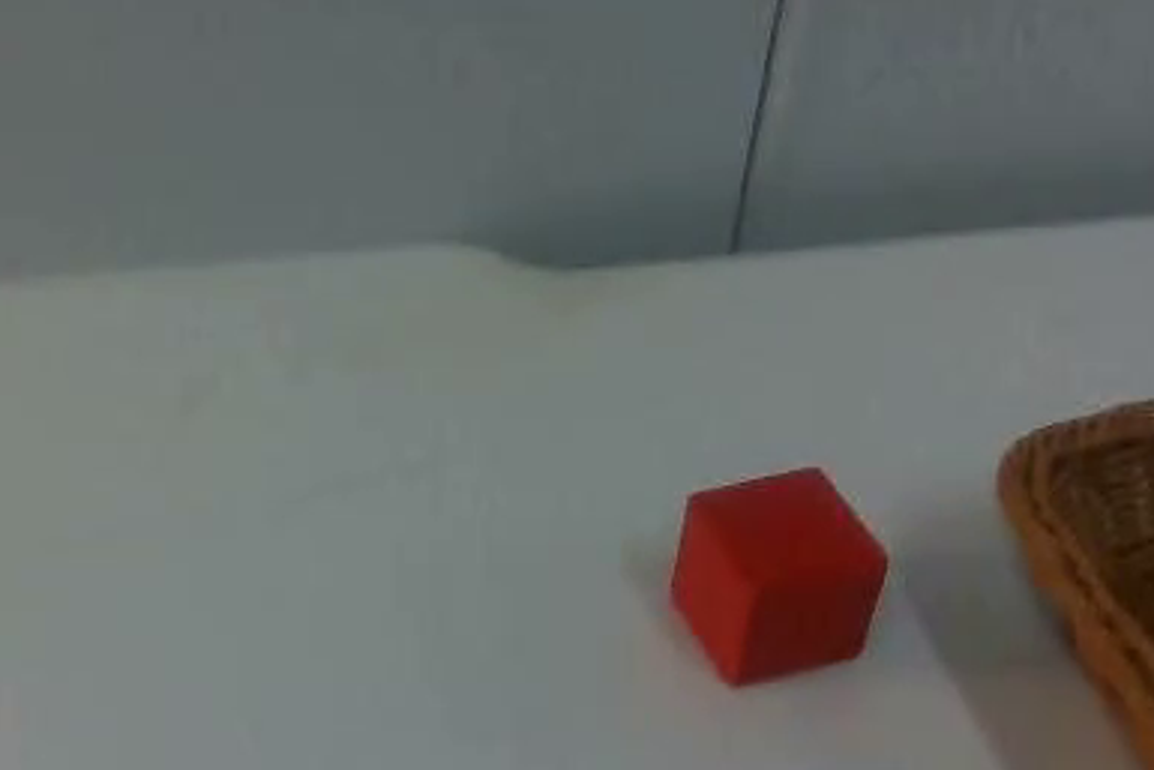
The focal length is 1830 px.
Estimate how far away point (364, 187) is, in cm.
78.3
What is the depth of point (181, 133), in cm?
75.0
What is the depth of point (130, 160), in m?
0.755
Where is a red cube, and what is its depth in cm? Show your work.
Position in the image: (780, 570)
Edges: (671, 602), (886, 548)
Span in the image = sqrt((886 - 671)**2 + (602 - 548)**2) = 222 px
Physical span ~ 7.5 cm
Depth = focal length * physical span / span in the image = 1830 * 7.5 / 222 = 61.8 cm
